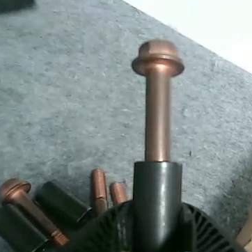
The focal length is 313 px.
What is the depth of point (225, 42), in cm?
44.4
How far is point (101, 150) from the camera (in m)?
0.26
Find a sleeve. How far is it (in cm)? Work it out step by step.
Location: (157, 189)
Edge pixels: (133, 210), (179, 212)
Size in the image = sqrt((179 - 133)^2 + (212 - 210)^2) = 46 px
Physical size ≈ 1.7 cm
Distance = focal length * physical size / size in the image = 313 * 1.7 / 46 = 11.6 cm
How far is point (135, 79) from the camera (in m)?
0.34
